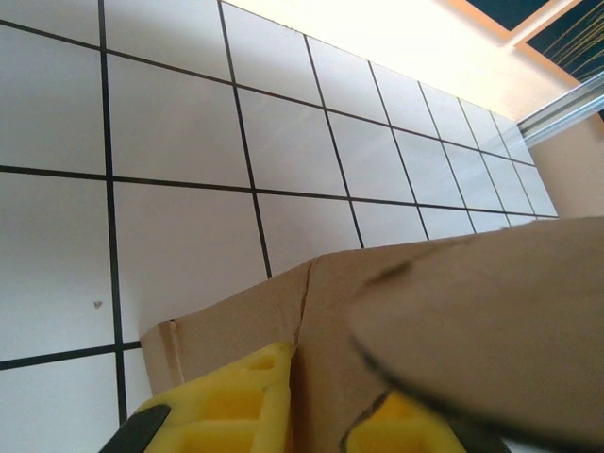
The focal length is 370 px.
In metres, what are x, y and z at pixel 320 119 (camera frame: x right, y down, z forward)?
(0.020, -0.106, 0.363)

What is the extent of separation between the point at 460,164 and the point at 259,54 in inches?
11.94

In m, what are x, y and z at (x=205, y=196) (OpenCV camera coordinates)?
(-0.066, -0.022, 0.259)

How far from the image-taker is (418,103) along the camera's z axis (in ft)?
1.625

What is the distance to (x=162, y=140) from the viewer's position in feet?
0.840

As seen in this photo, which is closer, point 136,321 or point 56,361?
point 56,361

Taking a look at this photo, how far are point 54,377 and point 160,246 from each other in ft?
0.281

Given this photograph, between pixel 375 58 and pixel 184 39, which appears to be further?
pixel 375 58

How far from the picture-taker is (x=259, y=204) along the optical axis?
11.13 inches

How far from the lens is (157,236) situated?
229mm

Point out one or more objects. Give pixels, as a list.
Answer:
- cardboard wall [377, 284]

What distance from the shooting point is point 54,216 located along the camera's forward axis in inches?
7.91

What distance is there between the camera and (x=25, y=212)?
19.3 cm

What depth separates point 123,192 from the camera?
22.7 cm

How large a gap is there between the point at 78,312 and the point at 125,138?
11.4 centimetres

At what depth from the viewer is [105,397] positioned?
0.183 m

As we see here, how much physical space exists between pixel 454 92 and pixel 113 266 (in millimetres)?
545

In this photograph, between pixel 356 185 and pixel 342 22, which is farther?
pixel 342 22
